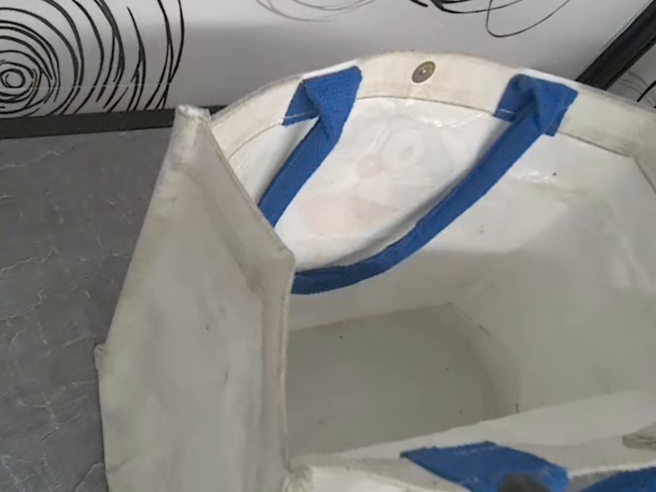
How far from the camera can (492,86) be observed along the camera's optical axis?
1.104 feet

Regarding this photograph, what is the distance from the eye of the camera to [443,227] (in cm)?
40.3

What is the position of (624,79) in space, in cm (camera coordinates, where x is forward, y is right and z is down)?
(85.5, 39.4, -21.9)

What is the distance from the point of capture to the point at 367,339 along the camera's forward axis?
479 mm

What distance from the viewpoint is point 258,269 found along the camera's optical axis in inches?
7.72

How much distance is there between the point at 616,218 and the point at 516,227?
58 mm

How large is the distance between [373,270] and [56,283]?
227 mm

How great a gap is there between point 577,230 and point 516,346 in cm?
9.7

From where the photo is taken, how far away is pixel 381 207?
0.379 meters

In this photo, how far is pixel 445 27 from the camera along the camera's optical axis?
2.122 ft

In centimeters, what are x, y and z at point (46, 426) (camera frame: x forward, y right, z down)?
(35.5, -18.0, 10.7)

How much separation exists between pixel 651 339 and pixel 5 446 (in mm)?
386

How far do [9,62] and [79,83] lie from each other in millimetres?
64

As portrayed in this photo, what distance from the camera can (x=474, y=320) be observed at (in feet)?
1.630

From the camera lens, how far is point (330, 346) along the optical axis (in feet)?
1.519

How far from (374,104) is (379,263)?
12.8cm

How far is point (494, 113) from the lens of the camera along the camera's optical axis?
1.142 ft

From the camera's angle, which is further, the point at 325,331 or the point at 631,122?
the point at 325,331

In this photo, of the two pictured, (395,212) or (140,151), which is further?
(140,151)

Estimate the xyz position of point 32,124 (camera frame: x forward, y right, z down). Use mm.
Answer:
(464, -262, -100)
